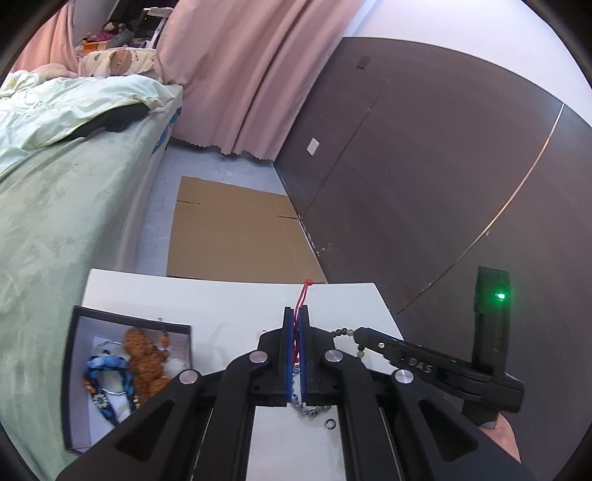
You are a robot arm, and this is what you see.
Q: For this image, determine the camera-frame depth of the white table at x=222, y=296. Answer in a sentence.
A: From the lens, the white table at x=222, y=296 is about 25.9 centimetres away.
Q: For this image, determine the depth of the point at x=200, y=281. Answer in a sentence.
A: From the lens, the point at x=200, y=281 is about 25.7 centimetres away.
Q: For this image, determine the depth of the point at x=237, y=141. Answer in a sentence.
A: From the lens, the point at x=237, y=141 is about 141.6 centimetres away.
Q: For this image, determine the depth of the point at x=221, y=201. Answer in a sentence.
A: From the lens, the point at x=221, y=201 is about 113.4 centimetres away.
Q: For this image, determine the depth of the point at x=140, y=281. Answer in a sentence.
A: From the lens, the point at x=140, y=281 is about 21.5 centimetres away.
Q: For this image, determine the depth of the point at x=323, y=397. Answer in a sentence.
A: From the lens, the point at x=323, y=397 is about 6.5 centimetres away.
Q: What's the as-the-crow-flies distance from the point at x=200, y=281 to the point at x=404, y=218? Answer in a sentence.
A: The actual distance between the point at x=200, y=281 and the point at x=404, y=218 is close to 71.2 centimetres.
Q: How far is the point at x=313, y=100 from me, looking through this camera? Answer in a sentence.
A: The estimated depth of the point at x=313, y=100 from the camera is 129.1 centimetres.
